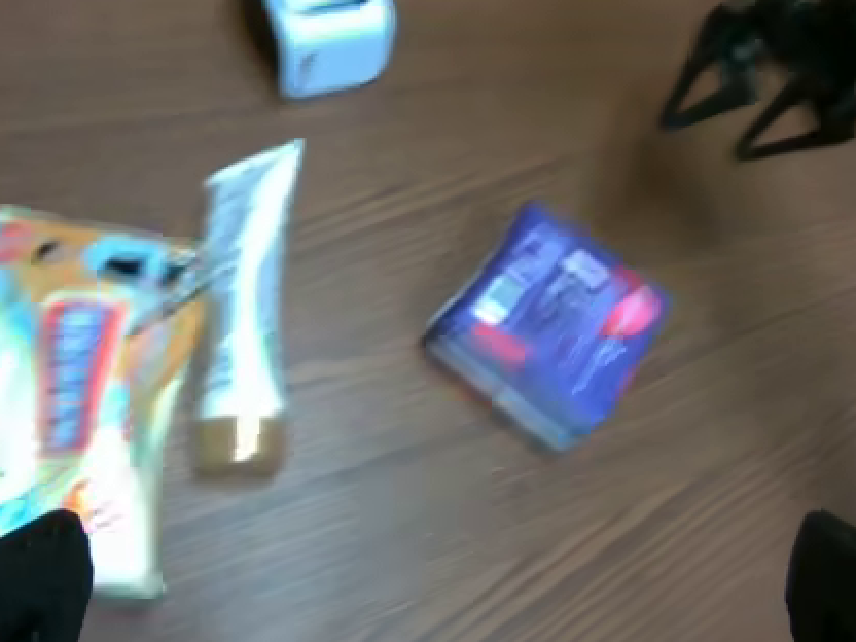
What's the packet at <542, 334>'s width?
Answer: 122 millimeters
Camera-to-tube range?
Answer: 428 millimeters
The packet at <542, 334> is how far from the camera?
Answer: 434 millimeters
